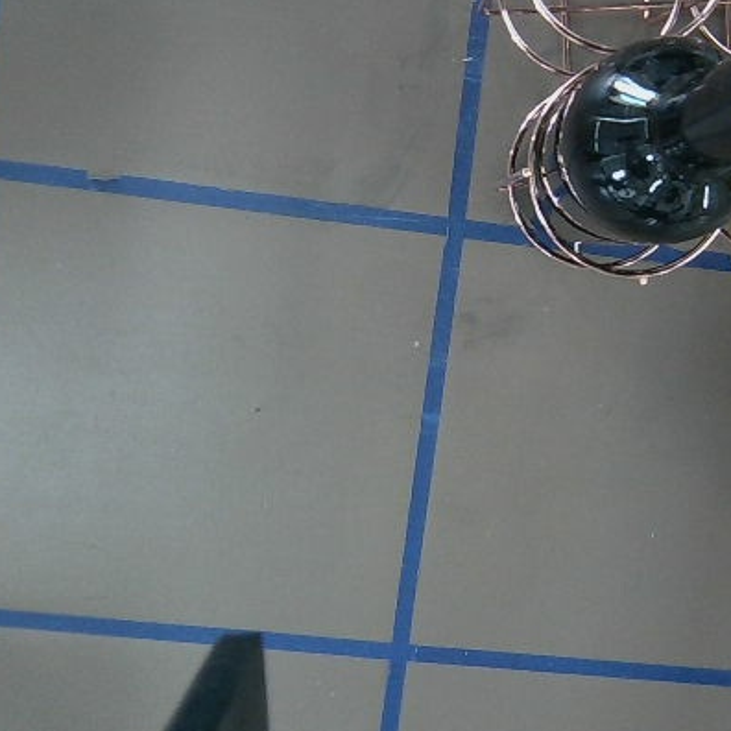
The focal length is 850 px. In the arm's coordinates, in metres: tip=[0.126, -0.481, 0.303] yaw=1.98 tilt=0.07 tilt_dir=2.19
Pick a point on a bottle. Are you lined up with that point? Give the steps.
Bottle: pixel (671, 128)
Going straight down, the gripper lands at: (441, 394)
Error right in the image ≈ 0.063 m
Error up in the image ≈ 0.112 m
Image right, in the arm's axes = (cos(yaw), sin(yaw)) = (cos(1.98), sin(1.98)) = (-0.398, 0.917)
Image up, in the arm's axes = (-sin(yaw), cos(yaw)) = (-0.917, -0.398)
Move = error right * image right + error up * image up = 0.063 * (-0.398, 0.917) + 0.112 * (-0.917, -0.398) = (-0.128, 0.013) m
Target = tip + move = (0.126, -0.481) + (-0.128, 0.013) = (-0.002, -0.468) m
Distance to move = sqrt((-0.128)^2 + 0.013^2) = 0.129 m
Lined up (within 0.02 m)? 0.129 >= 0.02, so no
